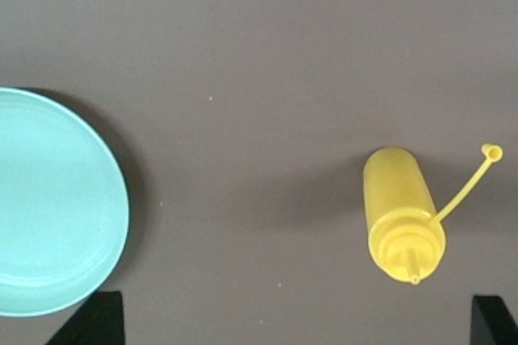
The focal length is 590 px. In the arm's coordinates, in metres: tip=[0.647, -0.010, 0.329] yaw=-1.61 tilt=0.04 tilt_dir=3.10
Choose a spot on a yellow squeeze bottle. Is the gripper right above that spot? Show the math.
Yellow squeeze bottle: pixel (407, 235)
Spot straight below the gripper: (324, 101)
Error right in the image ≈ 0.051 m
Error up in the image ≈ -0.057 m
Image right, in the arm's axes = (cos(yaw), sin(yaw)) = (cos(-1.61), sin(-1.61)) = (-0.039, -0.999)
Image up, in the arm's axes = (-sin(yaw), cos(yaw)) = (0.999, -0.039)
Move = error right × image right + error up × image up = 0.051 × (-0.039, -0.999) + (-0.057) × (0.999, -0.039) = (-0.059, -0.049) m
New position = tip + move = (0.647, -0.010) + (-0.059, -0.049) = (0.588, -0.059) m
Distance to move = √((-0.059)² + (-0.049)²) = 0.077 m
Lined up (within 0.02 m)? 0.077 ≥ 0.02, so no
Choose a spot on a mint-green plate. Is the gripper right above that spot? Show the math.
Mint-green plate: pixel (6, 193)
Spot straight below the gripper: (324, 101)
Error right in the image ≈ -0.269 m
Error up in the image ≈ -0.076 m
Image right, in the arm's axes = (cos(yaw), sin(yaw)) = (cos(-1.61), sin(-1.61)) = (-0.039, -0.999)
Image up, in the arm's axes = (-sin(yaw), cos(yaw)) = (0.999, -0.039)
Move = error right × image right + error up × image up = -0.269 × (-0.039, -0.999) + (-0.076) × (0.999, -0.039) = (-0.065, 0.272) m
New position = tip + move = (0.647, -0.010) + (-0.065, 0.272) = (0.582, 0.262) m
Distance to move = √((-0.065)² + 0.272²) = 0.280 m
Lined up (within 0.02 m)? 0.280 ≥ 0.02, so no
